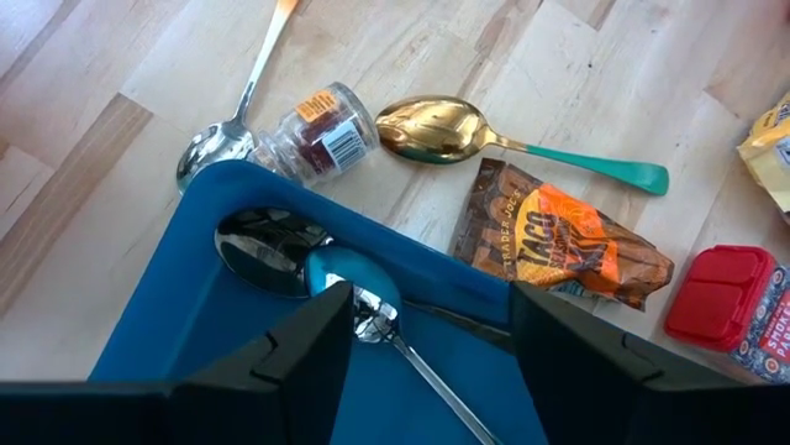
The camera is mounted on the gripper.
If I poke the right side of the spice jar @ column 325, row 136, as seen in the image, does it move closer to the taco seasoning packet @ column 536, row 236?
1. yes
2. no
2. no
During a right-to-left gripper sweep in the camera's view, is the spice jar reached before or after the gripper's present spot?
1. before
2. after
2. after
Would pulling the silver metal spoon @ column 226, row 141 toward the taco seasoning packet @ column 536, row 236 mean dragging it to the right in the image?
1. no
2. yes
2. yes
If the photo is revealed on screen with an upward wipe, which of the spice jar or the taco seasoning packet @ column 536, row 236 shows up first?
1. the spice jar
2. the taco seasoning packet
2. the taco seasoning packet
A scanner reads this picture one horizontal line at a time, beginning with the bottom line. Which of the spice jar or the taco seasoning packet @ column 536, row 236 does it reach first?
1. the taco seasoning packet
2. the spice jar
1. the taco seasoning packet
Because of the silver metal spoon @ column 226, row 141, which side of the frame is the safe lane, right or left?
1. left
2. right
2. right
